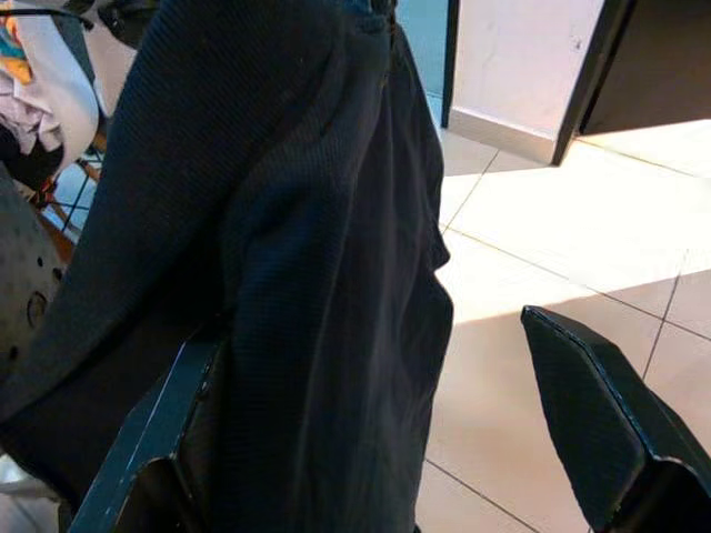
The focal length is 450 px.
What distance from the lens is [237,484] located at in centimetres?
8.4

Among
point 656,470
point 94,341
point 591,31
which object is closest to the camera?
point 656,470

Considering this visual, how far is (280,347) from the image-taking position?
84 mm

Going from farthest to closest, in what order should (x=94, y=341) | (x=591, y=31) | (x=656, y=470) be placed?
(x=591, y=31) → (x=94, y=341) → (x=656, y=470)

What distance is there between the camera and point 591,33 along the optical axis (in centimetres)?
96.9

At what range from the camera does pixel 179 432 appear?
2.66 inches

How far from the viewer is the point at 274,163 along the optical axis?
83mm

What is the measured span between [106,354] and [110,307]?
0.045ft

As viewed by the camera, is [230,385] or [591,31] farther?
[591,31]

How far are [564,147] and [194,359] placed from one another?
4.191 feet

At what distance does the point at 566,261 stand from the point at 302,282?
116.1cm

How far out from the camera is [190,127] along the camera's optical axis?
7.8 cm

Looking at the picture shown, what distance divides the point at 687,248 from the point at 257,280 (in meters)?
1.29

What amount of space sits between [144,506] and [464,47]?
124.7 centimetres

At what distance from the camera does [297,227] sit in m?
0.08

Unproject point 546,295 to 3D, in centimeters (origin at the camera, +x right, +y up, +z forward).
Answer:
(45.2, -8.9, 106.8)

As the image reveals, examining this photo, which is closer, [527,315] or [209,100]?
[209,100]

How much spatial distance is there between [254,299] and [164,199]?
0.03m

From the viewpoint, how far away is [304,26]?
82 mm

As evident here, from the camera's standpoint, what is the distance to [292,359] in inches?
3.33

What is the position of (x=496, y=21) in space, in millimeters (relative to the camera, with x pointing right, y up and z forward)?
(326, 555, 1046)

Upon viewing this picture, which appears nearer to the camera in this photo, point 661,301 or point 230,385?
point 230,385

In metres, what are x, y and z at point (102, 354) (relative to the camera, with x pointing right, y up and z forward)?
(-0.056, -0.021, 0.098)
